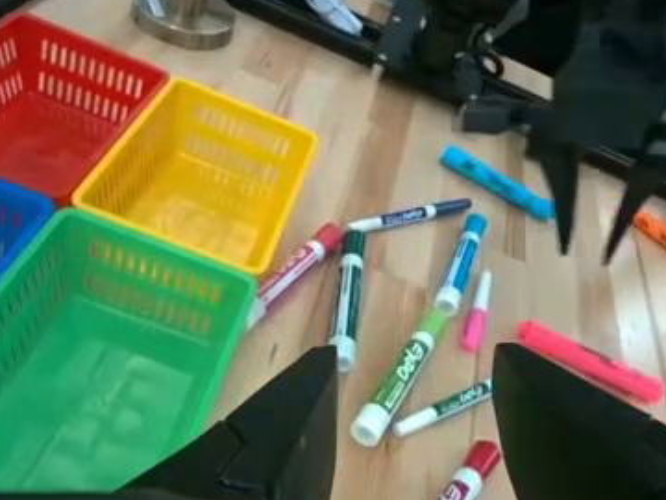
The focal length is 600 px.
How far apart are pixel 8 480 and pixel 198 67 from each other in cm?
39.1

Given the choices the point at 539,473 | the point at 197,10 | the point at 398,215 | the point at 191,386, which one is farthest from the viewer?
the point at 197,10

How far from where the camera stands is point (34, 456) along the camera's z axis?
29.3 centimetres

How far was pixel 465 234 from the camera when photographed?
1.621 ft

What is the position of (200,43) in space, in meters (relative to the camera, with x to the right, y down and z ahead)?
(-0.123, -0.194, 0.577)

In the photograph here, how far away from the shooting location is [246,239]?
0.433 metres

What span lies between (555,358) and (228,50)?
0.415m

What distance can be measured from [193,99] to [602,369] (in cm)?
36.5

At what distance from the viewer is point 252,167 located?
467 mm

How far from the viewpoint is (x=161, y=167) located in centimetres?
44.8

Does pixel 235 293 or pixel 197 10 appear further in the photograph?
pixel 197 10

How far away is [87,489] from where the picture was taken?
0.958 ft

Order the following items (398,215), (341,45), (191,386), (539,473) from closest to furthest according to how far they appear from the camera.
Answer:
(539,473), (191,386), (398,215), (341,45)

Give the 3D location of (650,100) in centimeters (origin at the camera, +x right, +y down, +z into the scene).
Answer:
(16.6, -7.8, 30.5)

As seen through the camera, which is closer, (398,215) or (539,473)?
(539,473)

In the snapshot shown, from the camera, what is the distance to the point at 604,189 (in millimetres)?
653

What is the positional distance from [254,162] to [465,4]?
309 millimetres

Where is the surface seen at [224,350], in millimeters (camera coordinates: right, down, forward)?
(-54, 51, 303)

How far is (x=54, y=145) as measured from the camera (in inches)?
17.18

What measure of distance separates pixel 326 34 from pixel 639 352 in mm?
446

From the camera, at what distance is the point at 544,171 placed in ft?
1.264

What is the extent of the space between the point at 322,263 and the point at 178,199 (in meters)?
0.114

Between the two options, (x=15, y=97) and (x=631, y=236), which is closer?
(x=15, y=97)
